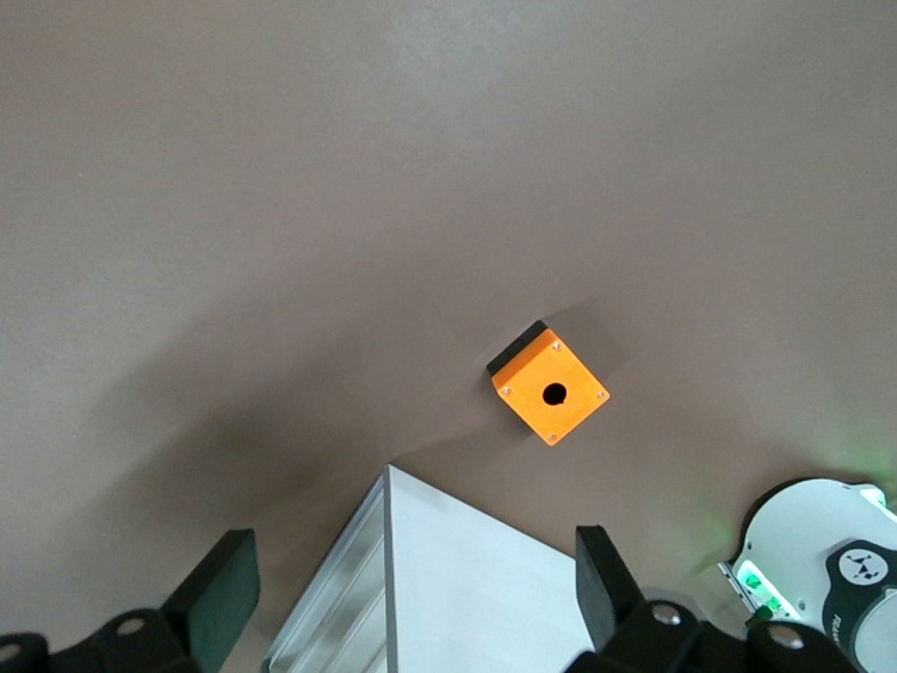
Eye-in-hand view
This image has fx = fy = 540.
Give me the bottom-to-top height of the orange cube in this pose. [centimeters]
6.1 cm
